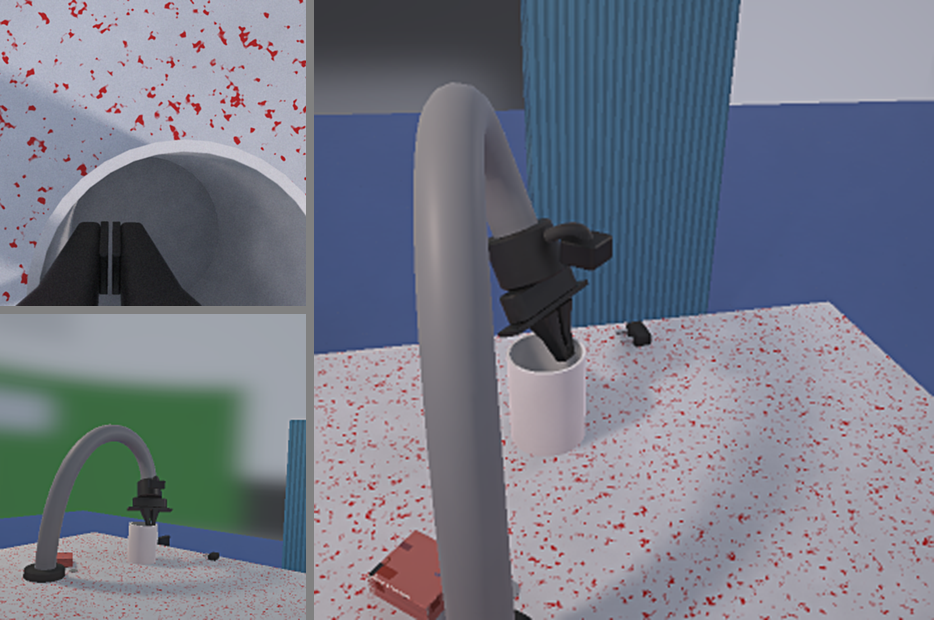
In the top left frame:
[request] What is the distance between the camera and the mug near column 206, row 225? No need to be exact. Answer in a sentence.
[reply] The camera is separated from the mug near column 206, row 225 by 200 mm.
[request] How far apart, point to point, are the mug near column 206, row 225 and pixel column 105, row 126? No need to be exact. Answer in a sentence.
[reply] From the mug near column 206, row 225 to pixel column 105, row 126 it is 71 mm.
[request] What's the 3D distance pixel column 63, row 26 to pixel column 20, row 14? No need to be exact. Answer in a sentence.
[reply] The 3D distance between pixel column 63, row 26 and pixel column 20, row 14 comes to 23 mm.
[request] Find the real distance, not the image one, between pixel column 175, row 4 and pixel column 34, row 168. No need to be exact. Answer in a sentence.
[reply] In the real scene, pixel column 175, row 4 and pixel column 34, row 168 are separated by 111 mm, point to point.
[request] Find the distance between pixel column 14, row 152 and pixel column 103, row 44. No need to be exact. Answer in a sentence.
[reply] As the crow flies, pixel column 14, row 152 to pixel column 103, row 44 is 71 mm.
